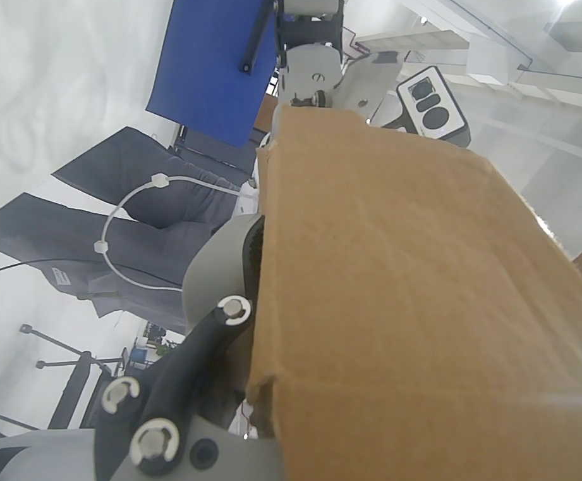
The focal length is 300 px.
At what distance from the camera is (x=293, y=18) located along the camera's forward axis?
206 mm

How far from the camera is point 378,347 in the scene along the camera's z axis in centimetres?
6.7

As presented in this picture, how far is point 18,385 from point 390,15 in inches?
315.59

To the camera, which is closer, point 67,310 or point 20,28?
point 20,28

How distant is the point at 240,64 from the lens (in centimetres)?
53.0

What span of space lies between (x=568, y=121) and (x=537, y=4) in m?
1.888

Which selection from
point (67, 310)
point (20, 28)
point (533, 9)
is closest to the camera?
point (20, 28)

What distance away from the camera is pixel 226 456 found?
0.189 feet

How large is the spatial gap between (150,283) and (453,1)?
6.503 metres

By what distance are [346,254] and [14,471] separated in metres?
0.475

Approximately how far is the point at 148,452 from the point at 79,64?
0.312 meters

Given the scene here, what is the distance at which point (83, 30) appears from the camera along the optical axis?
228 mm

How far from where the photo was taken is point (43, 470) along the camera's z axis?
30.3cm

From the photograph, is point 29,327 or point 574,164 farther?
point 574,164

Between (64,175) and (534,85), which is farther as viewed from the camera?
(534,85)

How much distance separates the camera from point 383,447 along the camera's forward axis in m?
0.055

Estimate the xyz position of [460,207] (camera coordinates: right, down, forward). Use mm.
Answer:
(55, -11, 101)

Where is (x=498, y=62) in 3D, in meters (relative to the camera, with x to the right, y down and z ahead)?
(3.601, -3.075, 5.252)

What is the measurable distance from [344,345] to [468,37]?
276.74 inches

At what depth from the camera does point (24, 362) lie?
1792mm

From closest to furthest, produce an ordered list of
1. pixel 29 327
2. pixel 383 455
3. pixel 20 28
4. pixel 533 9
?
pixel 383 455 < pixel 20 28 < pixel 29 327 < pixel 533 9

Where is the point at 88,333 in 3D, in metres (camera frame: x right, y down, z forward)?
(-2.015, 0.924, 2.833)

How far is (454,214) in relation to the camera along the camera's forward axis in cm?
9.9
